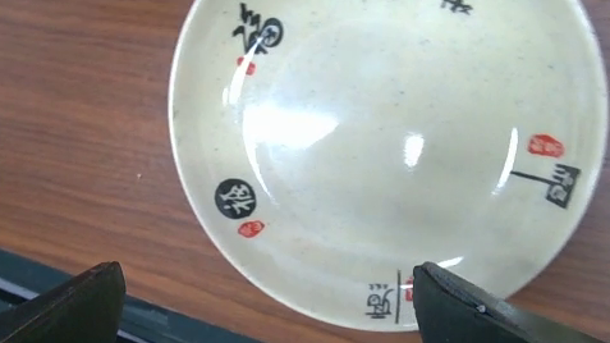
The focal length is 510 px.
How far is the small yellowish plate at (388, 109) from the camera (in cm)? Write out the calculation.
Real size ≈ 14.9 cm
Edge pixels: (169, 115), (608, 115)
Apparent size = 608 - 169 = 439 px
Depth = focal length × real size / apparent size = 510 × 14.9 / 439 = 17.3 cm
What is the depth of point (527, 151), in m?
0.161
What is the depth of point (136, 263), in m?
0.264
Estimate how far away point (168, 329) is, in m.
0.275
